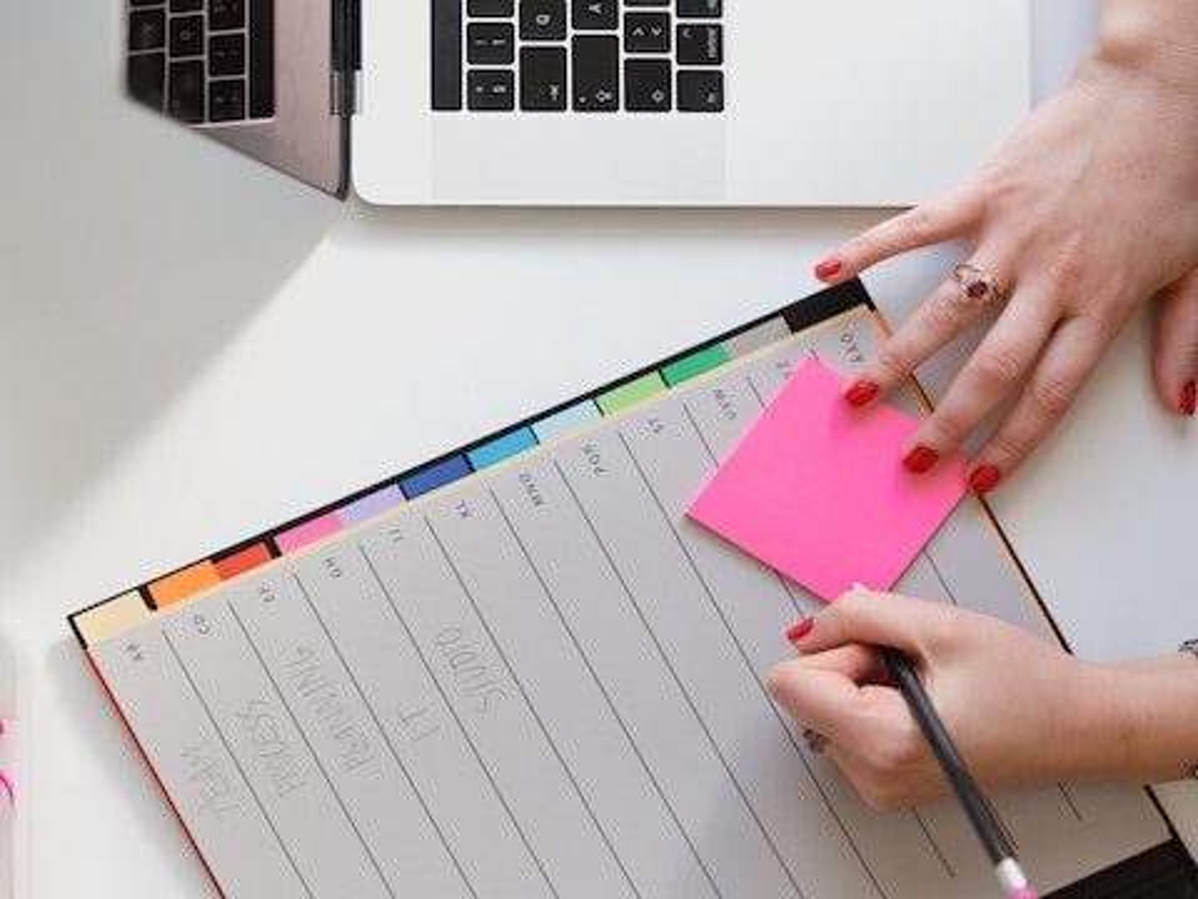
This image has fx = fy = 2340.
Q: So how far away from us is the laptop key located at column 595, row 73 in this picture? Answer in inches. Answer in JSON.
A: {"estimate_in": 34.3}
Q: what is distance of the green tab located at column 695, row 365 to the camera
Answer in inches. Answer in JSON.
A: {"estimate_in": 34.7}
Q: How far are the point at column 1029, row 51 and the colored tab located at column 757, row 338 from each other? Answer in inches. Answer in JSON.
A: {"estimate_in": 5.9}
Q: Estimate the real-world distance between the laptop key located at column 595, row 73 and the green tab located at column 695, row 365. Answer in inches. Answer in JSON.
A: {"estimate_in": 4.5}
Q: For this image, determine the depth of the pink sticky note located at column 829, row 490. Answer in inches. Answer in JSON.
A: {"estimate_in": 34.5}
